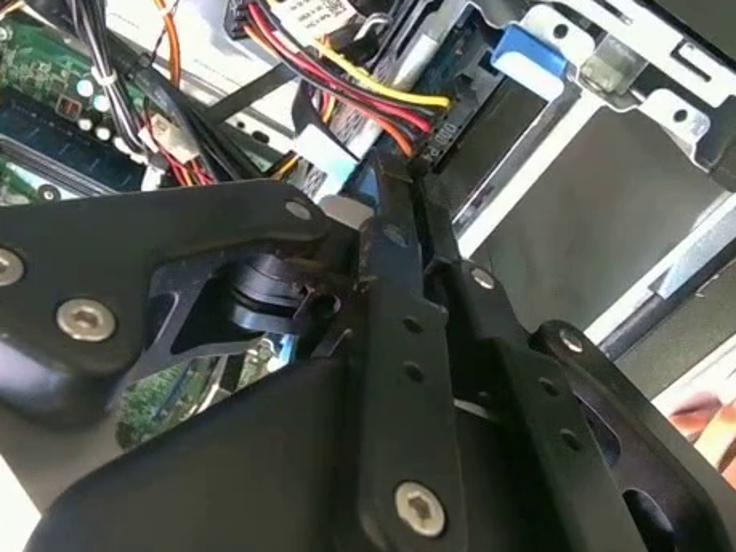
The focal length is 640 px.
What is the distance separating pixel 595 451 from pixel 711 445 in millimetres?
360

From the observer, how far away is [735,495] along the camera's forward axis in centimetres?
9.6

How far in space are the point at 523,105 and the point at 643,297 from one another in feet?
0.194

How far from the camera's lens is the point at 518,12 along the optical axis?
136 mm

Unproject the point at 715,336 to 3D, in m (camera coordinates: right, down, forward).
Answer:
(0.088, 0.015, 0.163)

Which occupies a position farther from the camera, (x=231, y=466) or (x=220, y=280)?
(x=220, y=280)

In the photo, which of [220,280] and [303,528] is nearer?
[303,528]

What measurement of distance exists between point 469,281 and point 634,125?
14.6cm

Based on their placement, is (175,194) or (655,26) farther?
(655,26)

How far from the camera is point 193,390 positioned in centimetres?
34.9

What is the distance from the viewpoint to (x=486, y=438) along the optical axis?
0.293ft

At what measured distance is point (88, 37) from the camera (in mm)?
218

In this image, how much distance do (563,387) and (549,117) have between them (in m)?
0.082

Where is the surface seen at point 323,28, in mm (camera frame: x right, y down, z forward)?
(-11, -63, 158)

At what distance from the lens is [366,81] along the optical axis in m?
0.152

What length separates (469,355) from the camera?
0.353 feet

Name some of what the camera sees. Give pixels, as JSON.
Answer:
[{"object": "disk wire", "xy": [345, 73]}]

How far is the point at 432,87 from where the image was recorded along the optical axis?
0.154m
